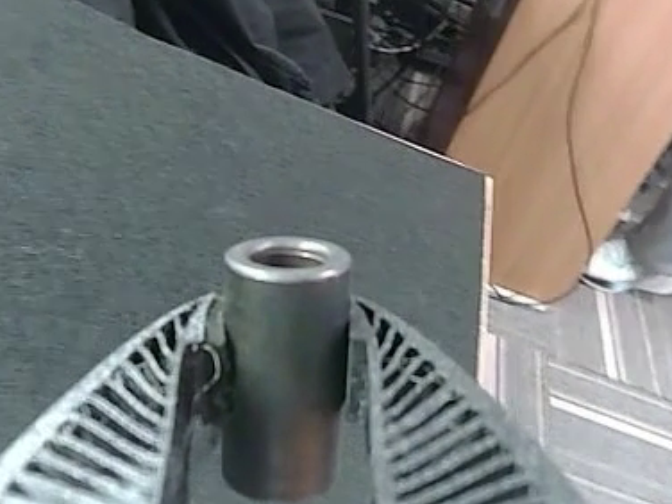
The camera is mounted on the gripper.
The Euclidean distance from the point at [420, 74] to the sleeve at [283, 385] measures 182.6 centimeters.
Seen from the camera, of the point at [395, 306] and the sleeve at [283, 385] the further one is the point at [395, 306].
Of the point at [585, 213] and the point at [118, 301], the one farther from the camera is the point at [585, 213].
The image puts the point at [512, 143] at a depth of 154.6 centimeters.
